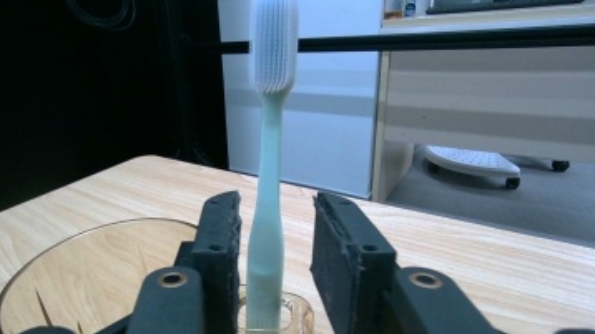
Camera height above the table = 17.2 centimetres
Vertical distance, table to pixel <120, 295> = 6.0 centimetres
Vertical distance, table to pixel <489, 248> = 0.0 centimetres
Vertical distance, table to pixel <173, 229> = 9.4 centimetres
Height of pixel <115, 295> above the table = 6.2 centimetres
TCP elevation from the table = 11.7 centimetres
